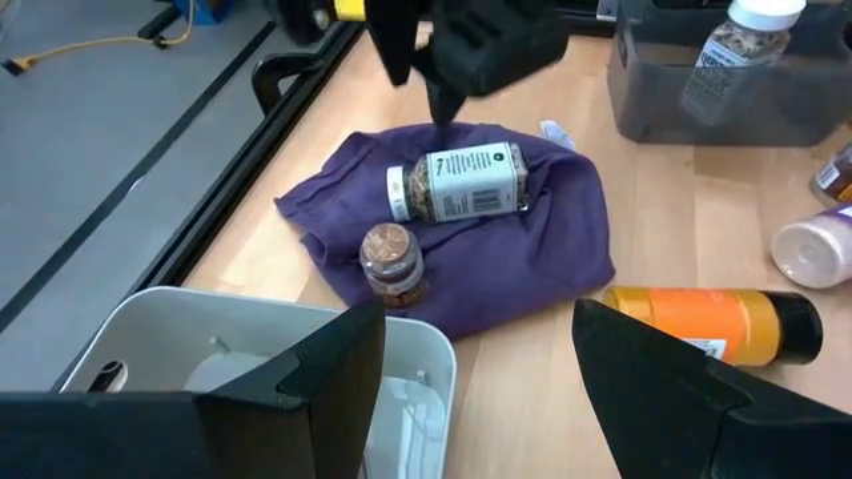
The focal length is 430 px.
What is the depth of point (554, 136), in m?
0.379
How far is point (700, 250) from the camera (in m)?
0.327
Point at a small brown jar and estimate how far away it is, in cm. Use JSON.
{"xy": [389, 257], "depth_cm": 27.5}
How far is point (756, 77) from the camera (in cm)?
32.5
